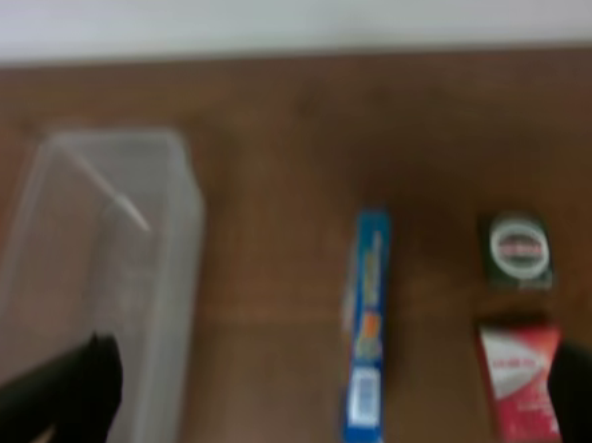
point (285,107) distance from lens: 20.4 in.
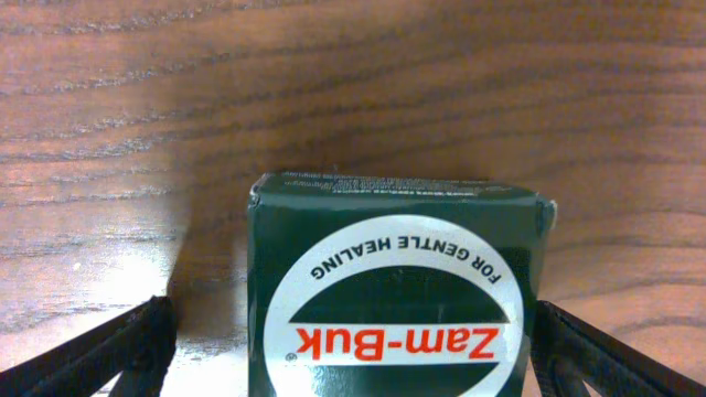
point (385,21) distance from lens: 3.5 in.
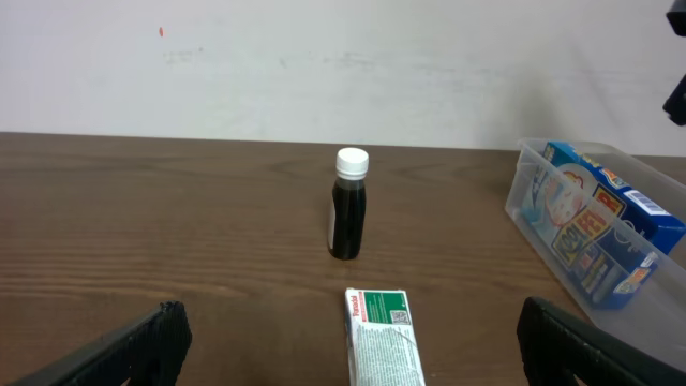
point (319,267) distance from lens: 14.0 in.
